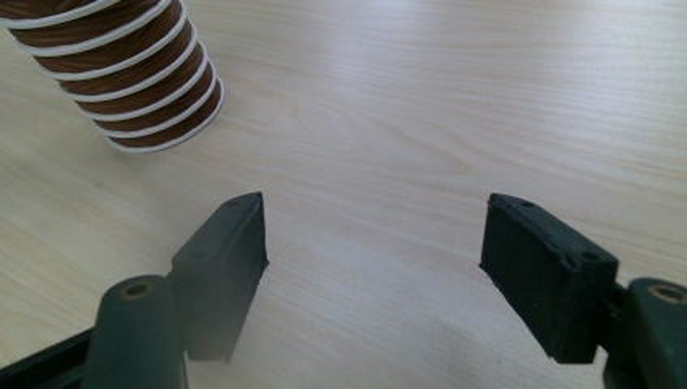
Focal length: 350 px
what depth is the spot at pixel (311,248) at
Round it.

It's 17 cm away.

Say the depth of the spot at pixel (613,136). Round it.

19 cm or so.

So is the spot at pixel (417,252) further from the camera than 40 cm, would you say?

No.

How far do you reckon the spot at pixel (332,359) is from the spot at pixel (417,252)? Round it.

Close to 6 cm.

